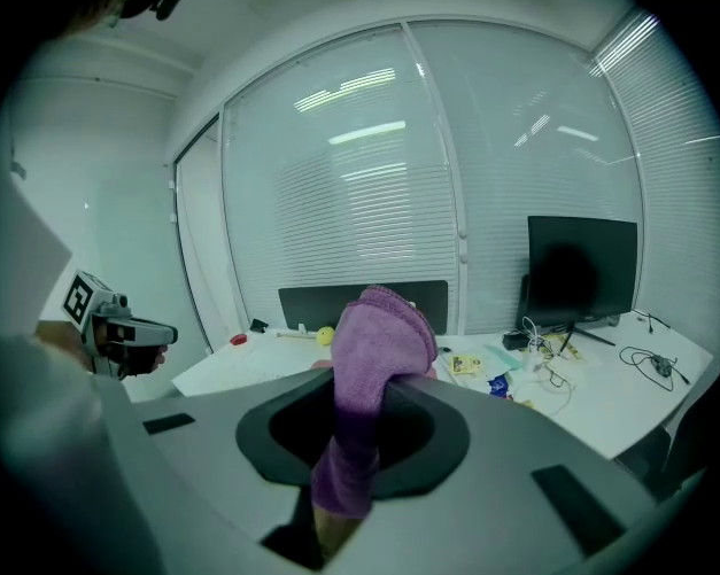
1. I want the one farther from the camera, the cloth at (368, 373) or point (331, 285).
point (331, 285)
